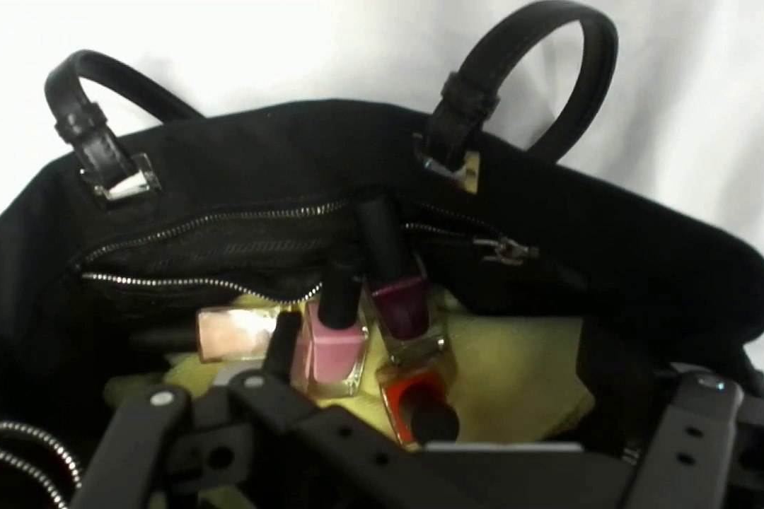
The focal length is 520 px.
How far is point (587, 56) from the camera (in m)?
0.210
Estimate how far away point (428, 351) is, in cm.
23.4
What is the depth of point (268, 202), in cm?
21.5
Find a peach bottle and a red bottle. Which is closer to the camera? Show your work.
Peach bottle: at (233, 336), depth: about 25.0 cm
Red bottle: at (407, 390), depth: about 22.0 cm
Compare the depths: 22.0 < 25.0
Answer: red bottle
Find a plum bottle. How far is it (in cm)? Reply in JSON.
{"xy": [400, 311], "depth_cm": 22.3}
